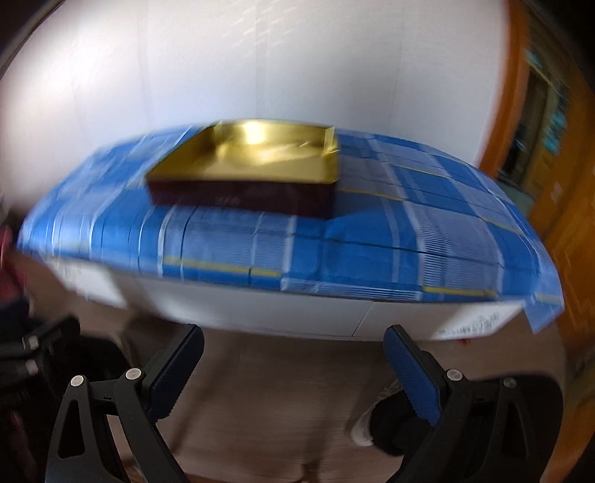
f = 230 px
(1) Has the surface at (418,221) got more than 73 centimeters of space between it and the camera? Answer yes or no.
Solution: No
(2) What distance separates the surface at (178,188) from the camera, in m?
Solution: 0.283 meters
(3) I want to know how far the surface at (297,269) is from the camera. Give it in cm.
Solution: 27.0 centimeters
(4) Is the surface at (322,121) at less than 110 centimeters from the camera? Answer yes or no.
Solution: Yes
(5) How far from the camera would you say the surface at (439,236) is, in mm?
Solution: 287 millimeters
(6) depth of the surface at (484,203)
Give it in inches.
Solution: 14.8 inches
